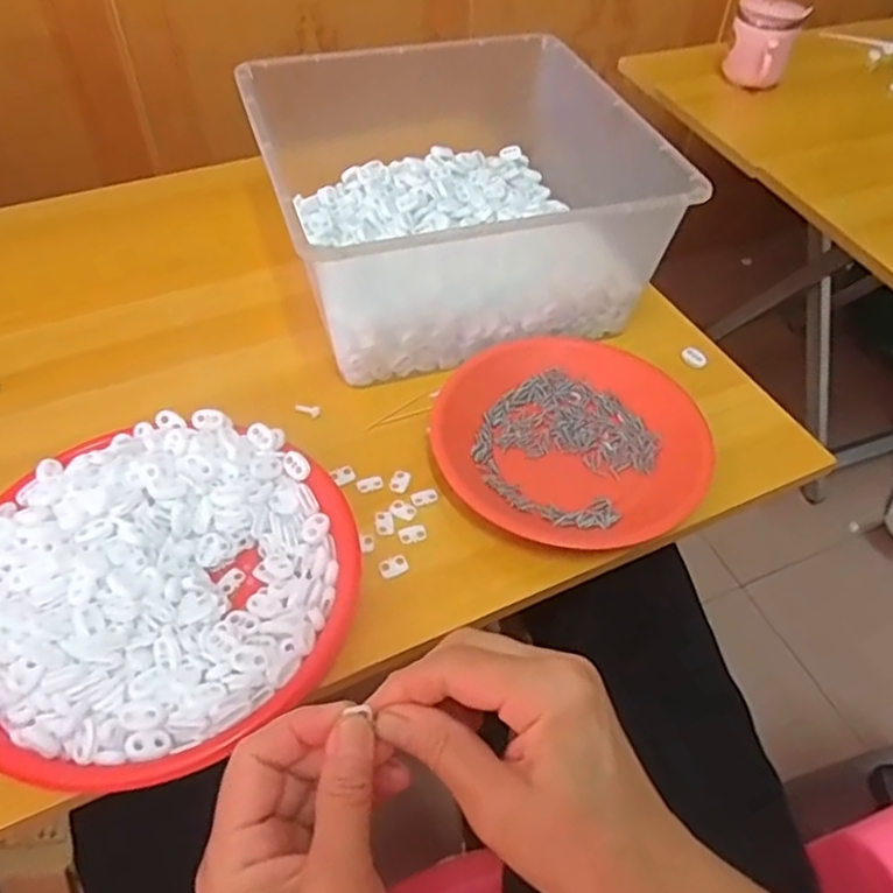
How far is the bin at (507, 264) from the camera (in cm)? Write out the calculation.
Opposite edges: (273, 189), (711, 189)
Real size ≈ 36.8 cm
Size in pixels = 711 − 273 = 438 px
Focal length ≈ 740 px
Distance from the camera = focal length × real size / size in pixels = 740 × 36.8 / 438 = 62.2 cm
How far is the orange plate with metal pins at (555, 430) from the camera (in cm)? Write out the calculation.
Opposite edges: (430, 443), (713, 443)
Real size ≈ 21.0 cm
Size in pixels = 713 − 430 = 283 px
Distance from the camera = focal length × real size / size in pixels = 740 × 21.0 / 283 = 54.9 cm
